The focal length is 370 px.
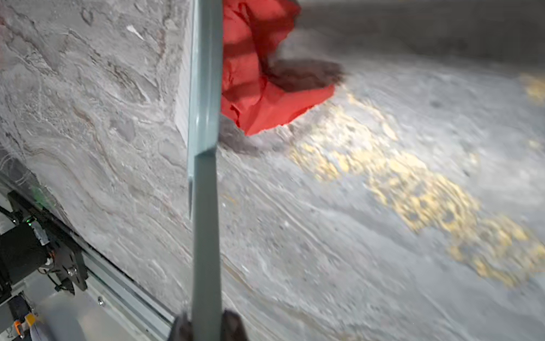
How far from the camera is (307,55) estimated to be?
15.2 cm

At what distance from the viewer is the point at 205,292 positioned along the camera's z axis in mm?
94

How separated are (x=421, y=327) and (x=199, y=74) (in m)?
0.145

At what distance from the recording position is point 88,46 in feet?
0.781

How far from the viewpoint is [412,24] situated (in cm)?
12.7

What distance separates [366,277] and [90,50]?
22.0 cm

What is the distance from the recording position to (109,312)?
43.7 cm

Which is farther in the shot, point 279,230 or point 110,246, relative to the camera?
point 110,246

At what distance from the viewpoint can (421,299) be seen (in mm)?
177

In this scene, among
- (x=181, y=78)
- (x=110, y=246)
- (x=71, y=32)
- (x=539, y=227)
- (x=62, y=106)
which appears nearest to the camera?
(x=539, y=227)

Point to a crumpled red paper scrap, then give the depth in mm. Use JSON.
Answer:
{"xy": [258, 59], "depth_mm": 151}

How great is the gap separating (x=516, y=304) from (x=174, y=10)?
184 mm

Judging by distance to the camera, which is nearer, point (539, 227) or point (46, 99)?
point (539, 227)

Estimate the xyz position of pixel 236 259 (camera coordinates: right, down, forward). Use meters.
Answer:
(-0.026, 0.053, 0.244)

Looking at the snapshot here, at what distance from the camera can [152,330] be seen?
38.3 cm

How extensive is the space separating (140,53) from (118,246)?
8.45 inches

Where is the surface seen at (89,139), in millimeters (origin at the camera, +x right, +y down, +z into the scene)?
(-160, -25, 297)

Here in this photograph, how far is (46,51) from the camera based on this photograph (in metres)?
0.277
